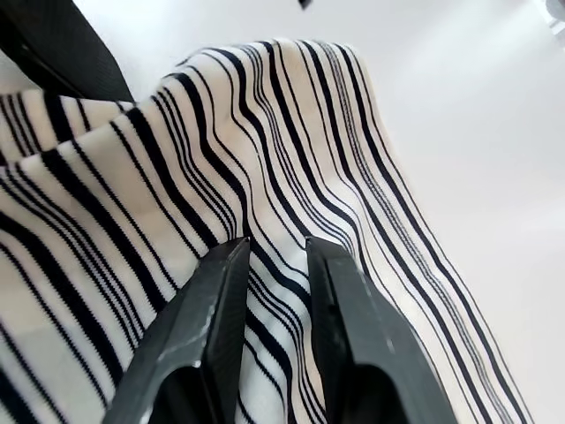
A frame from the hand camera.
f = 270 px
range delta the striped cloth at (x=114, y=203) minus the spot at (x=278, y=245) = -2.7 centimeters
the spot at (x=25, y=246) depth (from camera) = 6.7 centimeters
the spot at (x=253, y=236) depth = 10.2 centimeters
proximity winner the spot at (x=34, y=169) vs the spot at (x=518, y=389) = the spot at (x=34, y=169)
